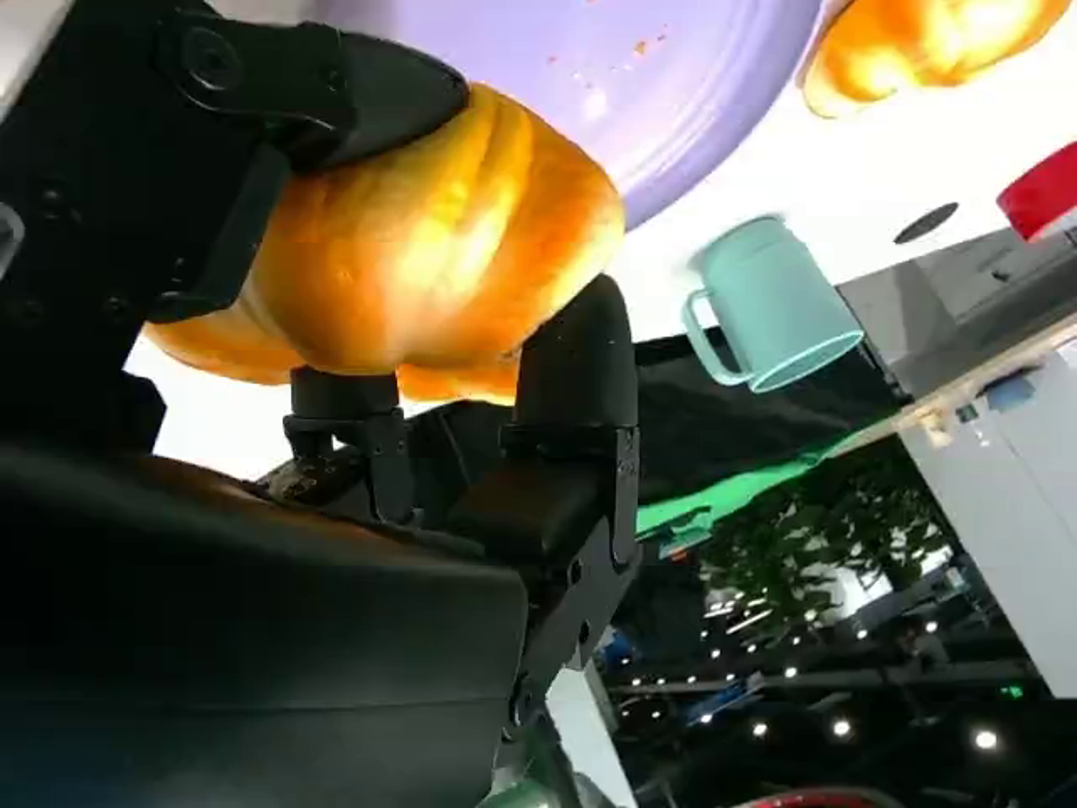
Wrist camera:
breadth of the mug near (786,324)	9.2 cm
